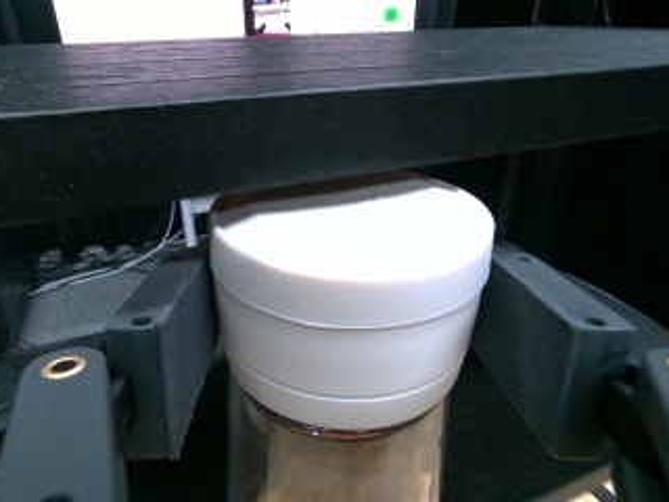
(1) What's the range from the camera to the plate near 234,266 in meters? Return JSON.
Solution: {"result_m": null}
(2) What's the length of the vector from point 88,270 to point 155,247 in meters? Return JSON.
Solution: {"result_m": 0.294}
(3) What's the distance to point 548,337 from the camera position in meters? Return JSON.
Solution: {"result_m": 0.077}
